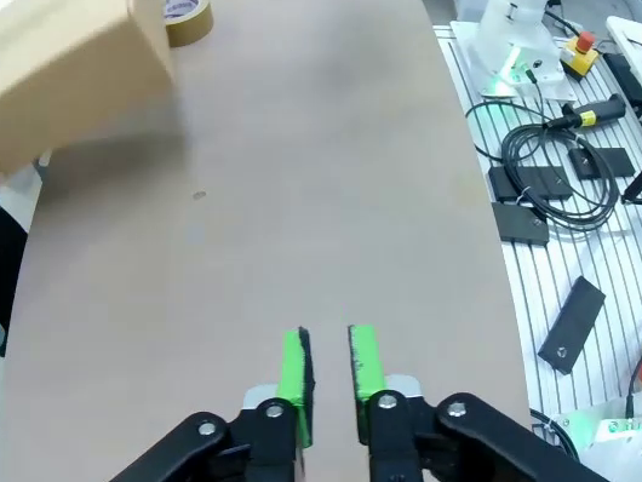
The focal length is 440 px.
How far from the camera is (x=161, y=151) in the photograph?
1.795ft

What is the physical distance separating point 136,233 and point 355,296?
0.880 feet

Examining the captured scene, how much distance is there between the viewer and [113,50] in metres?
0.35

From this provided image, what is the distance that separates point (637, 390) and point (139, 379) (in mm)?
693

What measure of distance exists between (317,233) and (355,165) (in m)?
0.10

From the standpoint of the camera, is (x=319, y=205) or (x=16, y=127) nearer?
(x=16, y=127)

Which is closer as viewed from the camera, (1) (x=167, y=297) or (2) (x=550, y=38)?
(1) (x=167, y=297)

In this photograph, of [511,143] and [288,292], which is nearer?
[288,292]

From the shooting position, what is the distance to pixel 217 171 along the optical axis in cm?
53.2

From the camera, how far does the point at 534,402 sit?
54.4cm

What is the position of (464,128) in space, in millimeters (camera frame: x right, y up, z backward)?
(197, 152, -565)

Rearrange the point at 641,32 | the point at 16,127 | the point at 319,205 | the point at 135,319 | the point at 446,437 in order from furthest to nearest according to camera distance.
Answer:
1. the point at 641,32
2. the point at 319,205
3. the point at 135,319
4. the point at 16,127
5. the point at 446,437

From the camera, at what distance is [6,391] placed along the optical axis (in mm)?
400

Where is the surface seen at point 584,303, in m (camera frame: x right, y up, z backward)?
(0.408, -0.098, -0.589)

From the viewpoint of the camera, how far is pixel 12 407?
39.3cm

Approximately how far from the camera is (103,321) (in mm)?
445

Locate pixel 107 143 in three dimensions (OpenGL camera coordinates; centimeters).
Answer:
(-30.0, 13.7, -55.6)

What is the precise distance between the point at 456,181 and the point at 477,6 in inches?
74.45

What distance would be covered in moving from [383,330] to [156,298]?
248 mm

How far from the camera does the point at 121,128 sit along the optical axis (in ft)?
1.86

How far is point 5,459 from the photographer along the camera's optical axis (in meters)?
0.36

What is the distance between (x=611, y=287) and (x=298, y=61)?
624 mm

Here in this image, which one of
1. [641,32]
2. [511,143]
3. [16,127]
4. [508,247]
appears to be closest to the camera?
[16,127]
